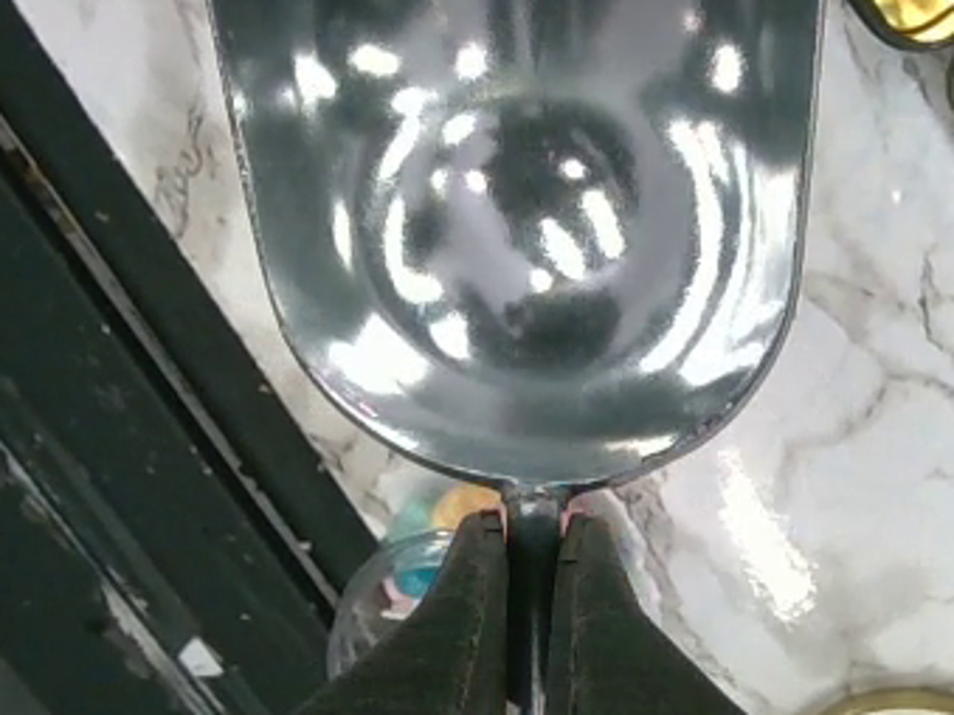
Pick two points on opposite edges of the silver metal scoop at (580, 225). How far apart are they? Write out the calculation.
Actual size ≈ 5.9 cm
Opposite edges: (254, 225), (800, 225)
Size in the image = 800 - 254 = 546 px
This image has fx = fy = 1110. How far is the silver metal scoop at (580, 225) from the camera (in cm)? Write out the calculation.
Depth = focal length * actual size / size in the image = 1110 * 5.9 / 546 = 12.0 cm
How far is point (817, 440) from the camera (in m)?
0.33
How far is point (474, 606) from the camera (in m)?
0.11
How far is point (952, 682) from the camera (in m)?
0.36
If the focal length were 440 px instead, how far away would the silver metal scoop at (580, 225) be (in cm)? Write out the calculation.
Depth = focal length * actual size / size in the image = 440 * 5.9 / 546 = 4.8 cm
